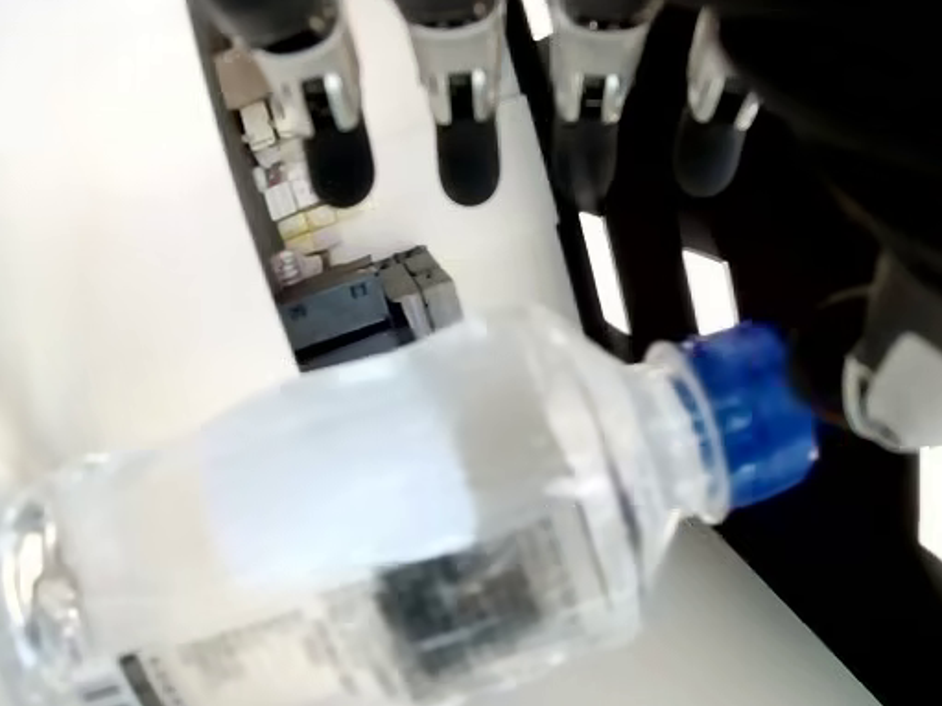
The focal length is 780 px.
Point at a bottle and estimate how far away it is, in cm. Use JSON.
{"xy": [434, 518], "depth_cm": 9.7}
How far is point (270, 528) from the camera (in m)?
0.096
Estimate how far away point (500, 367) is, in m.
0.106
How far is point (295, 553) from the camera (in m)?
0.094
